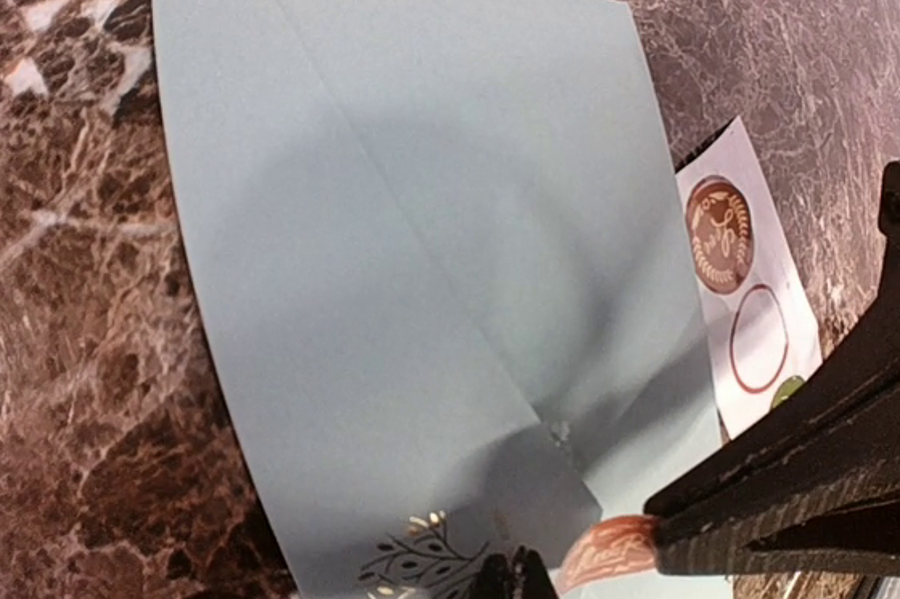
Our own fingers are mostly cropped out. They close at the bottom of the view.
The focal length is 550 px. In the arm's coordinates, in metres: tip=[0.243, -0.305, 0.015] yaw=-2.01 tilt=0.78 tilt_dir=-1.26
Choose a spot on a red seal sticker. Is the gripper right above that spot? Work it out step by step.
Red seal sticker: at (603, 550)
Spot straight below the gripper: (497, 565)
Gap right in the image ≈ 0.006 m
Gap up in the image ≈ 0.009 m
Image right, in the arm's axes = (cos(yaw), sin(yaw)) = (cos(-2.01), sin(-2.01)) = (-0.425, -0.905)
Image up, in the arm's axes = (-sin(yaw), cos(yaw)) = (0.905, -0.425)
Move = gap right × image right + gap up × image up = 0.006 × (-0.425, -0.905) + 0.009 × (0.905, -0.425) = (0.006, -0.009) m
Goal = tip + move = (0.243, -0.305) + (0.006, -0.009) = (0.249, -0.314) m
Distance to move = √(0.006² + (-0.009)²) = 0.011 m
Lined up (within 0.02 m)? 0.011 < 0.02, so yes
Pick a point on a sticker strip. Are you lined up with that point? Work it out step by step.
Sticker strip: at (746, 283)
Spot straight below the gripper: (497, 565)
Gap right in the image ≈ 0.090 m
Gap up in the image ≈ 0.057 m
Image right, in the arm's axes = (cos(yaw), sin(yaw)) = (cos(-2.01), sin(-2.01)) = (-0.425, -0.905)
Image up, in the arm's axes = (-sin(yaw), cos(yaw)) = (0.905, -0.425)
Move = gap right × image right + gap up × image up = 0.090 × (-0.425, -0.905) + 0.057 × (0.905, -0.425) = (0.013, -0.106) m
Goal = tip + move = (0.243, -0.305) + (0.013, -0.106) = (0.256, -0.411) m
Distance to move = √(0.013² + (-0.106)²) = 0.107 m
Lined up (within 0.02 m)? 0.107 ≥ 0.02, so no
